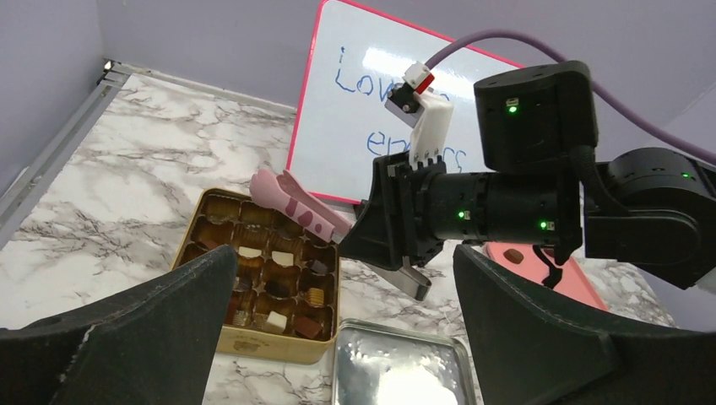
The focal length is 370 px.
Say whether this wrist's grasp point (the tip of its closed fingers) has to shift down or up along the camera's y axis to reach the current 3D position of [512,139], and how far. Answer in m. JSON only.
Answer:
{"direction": "up", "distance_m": 0.063}

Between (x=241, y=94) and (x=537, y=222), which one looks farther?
(x=241, y=94)

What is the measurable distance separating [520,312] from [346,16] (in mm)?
556

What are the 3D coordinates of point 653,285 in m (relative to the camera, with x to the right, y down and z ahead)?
(0.658, 0.178, 0.815)

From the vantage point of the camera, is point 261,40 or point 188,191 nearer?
point 188,191

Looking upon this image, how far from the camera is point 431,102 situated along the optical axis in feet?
0.963

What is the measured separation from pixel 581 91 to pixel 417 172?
4.96 inches

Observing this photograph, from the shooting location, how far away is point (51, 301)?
14.05 inches

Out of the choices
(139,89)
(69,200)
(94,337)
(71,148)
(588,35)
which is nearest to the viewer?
(94,337)

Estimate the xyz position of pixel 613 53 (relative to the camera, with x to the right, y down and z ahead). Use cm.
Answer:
(50.8, -30.9, 72.8)

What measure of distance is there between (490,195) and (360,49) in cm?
38.4

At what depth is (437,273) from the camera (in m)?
0.584

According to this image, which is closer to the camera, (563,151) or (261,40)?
(563,151)

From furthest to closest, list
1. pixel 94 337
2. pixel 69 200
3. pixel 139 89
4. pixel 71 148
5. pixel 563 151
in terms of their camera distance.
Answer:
pixel 139 89
pixel 71 148
pixel 69 200
pixel 563 151
pixel 94 337

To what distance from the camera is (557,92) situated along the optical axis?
22.0cm

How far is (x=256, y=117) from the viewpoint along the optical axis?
67.9cm

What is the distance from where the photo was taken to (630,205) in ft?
0.703

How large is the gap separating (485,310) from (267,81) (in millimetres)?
692

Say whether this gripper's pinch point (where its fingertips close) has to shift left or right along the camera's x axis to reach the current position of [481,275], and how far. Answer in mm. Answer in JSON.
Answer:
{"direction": "right", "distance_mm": 45}

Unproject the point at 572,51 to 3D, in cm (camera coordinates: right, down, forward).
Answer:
(41.7, -30.9, 71.6)

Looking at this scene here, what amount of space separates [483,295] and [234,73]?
0.699 meters

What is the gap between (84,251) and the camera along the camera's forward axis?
0.400m

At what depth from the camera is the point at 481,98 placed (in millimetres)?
240

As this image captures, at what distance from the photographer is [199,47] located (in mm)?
652

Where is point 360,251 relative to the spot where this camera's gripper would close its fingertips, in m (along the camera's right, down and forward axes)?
(0.007, 0.024, 0.203)

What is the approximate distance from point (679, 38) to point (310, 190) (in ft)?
2.581

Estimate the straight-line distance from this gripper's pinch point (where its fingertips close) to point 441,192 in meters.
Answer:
0.163
